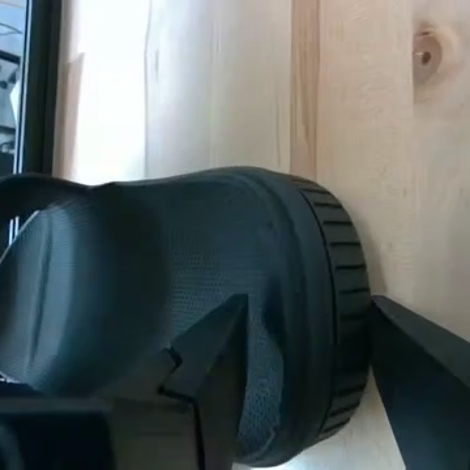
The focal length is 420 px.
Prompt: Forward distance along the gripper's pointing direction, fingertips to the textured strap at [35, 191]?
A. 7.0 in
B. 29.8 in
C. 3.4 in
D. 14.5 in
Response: C

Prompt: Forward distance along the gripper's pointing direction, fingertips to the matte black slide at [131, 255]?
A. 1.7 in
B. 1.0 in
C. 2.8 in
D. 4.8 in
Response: A

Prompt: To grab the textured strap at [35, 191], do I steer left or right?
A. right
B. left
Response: B

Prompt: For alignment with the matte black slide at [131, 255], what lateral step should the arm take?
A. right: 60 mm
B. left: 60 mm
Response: B

